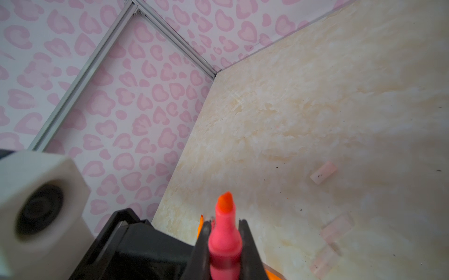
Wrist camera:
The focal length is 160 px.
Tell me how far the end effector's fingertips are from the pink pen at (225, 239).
Looks like 0.032 m.

